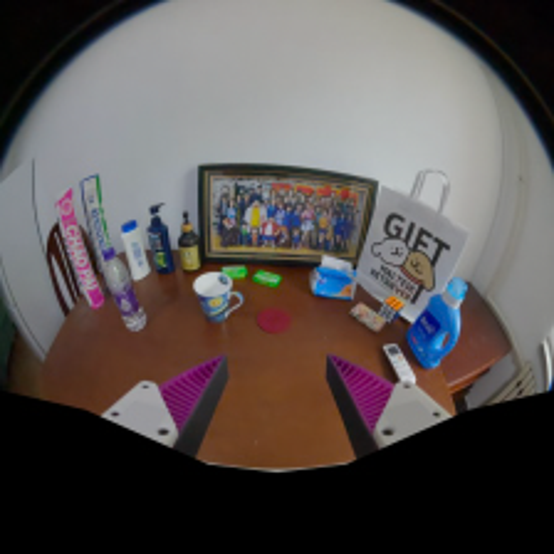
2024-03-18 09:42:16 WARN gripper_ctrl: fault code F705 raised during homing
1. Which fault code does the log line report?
The log line reports fault code F705.
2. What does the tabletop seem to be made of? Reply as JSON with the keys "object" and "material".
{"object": "tabletop", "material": "wood"}
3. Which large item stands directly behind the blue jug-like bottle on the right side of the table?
A white paper bag with the word GIFT on it stands behind the blue bottle.
4. Okay, the blue spray bottle located at (441, 325) versus the point located at (335, 275): which one's closer to the camera? Reply in plain English.
Between the blue spray bottle located at (441, 325) and the point located at (335, 275), the one closer to the camera is the blue spray bottle.
5. Please tell me the depth of the blue pump bottle located at (159, 241) as seen from the camera. Reply in plain English.
The blue pump bottle located at (159, 241) is at a depth of 59.9 cm.
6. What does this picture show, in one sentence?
A two-jawed gripper reaches over a brown table holding bottles, a mug, a framed group photograph, a gift bag and other household items against a pale wall.
7. Figure out whether the dark bottle located at (189, 243) or the white mug located at (218, 295) is nearer the camera. Reply in plain English.
Of the white mug located at (218, 295) and the dark bottle located at (189, 243), nearest the camera position is the white mug.
8. In this image, is the purple cap located at (110, 255) over 20 cm away from the camera? Reply YES or NO.
YES
